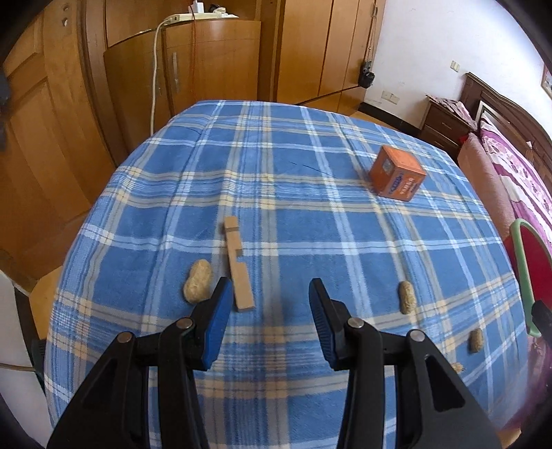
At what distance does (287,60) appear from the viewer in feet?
2.103

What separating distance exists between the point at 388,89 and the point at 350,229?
219.9 centimetres

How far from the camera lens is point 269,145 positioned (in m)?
0.254

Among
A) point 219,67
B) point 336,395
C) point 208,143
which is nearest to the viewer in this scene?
point 336,395

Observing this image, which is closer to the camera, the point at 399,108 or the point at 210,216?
the point at 210,216

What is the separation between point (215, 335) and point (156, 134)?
27.7 cm

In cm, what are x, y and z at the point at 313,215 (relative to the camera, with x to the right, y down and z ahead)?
(3.6, -1.2, 18.9)

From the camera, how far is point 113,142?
73.1 centimetres

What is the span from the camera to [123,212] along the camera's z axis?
0.545 feet

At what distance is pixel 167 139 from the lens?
24.1cm

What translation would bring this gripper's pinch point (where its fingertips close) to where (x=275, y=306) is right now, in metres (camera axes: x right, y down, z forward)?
(0.002, 0.017, 0.006)

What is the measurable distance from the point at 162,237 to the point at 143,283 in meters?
0.043

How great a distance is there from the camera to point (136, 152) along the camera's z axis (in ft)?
0.699

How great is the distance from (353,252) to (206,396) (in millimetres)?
153

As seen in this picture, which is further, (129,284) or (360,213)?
(360,213)

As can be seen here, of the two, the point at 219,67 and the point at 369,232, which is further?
the point at 219,67

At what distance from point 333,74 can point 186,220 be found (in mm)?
1281

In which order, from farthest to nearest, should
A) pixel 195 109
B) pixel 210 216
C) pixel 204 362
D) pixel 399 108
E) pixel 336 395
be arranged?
pixel 399 108, pixel 195 109, pixel 210 216, pixel 336 395, pixel 204 362

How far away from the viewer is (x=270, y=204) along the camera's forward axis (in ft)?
0.629

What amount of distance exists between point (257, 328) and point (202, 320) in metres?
0.057

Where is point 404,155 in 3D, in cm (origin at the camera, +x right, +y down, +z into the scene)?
(14.8, -8.2, 19.8)

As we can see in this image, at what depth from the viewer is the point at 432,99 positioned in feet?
3.817

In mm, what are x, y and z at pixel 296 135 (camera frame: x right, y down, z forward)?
(32, -130, 277)

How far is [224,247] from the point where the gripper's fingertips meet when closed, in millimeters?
52

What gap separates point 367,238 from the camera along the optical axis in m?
0.177

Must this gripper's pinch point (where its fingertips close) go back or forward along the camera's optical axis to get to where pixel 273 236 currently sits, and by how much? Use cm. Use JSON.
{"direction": "forward", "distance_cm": 4.1}

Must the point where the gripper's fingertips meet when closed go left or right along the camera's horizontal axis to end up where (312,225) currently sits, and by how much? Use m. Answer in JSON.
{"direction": "right", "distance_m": 0.034}
